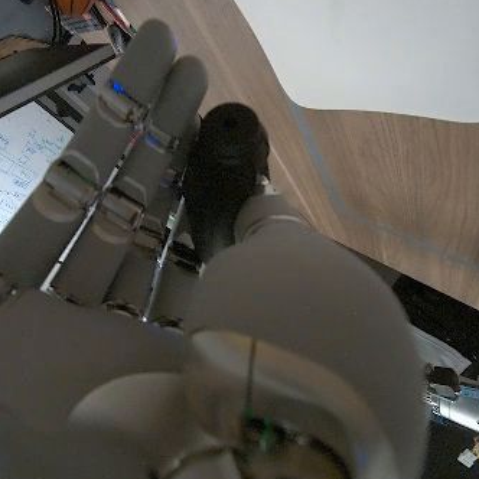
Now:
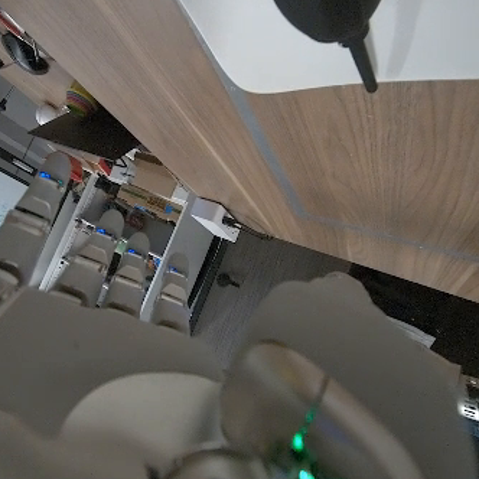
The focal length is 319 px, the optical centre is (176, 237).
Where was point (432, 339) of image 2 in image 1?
[467, 363]
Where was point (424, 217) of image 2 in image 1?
[443, 226]
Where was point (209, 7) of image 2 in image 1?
[278, 49]
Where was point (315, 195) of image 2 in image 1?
[353, 195]
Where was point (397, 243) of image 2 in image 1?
[424, 249]
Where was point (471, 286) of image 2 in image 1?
out of view
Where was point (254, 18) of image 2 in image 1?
[307, 60]
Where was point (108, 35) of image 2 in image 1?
[203, 49]
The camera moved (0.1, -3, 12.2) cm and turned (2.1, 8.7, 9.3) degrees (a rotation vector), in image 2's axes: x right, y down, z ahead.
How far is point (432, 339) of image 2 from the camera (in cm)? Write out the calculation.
In image 1: (467, 363)
Lens distortion: small, but non-square pixels can throw off triangulation
Estimated depth ≈ 103.4 cm
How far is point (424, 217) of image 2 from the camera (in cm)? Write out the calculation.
In image 1: (443, 226)
Lens distortion: small
Corrected for the turn = (443, 226) rotated by (-2.1, -8.7, -9.3) degrees = (365, 203)
Shift in x = 365 − 424 = -59 px
Pixels from centre = 365 − 176 = 189 px
Depth = (focal length × move right − pixels from centre × move ahead) / shift = (319 × 0.1 − 189 × 12.2) / (-59) = (31.9 − 2305.8) / (-59) = -2273.9 / (-59) = 38.5 cm
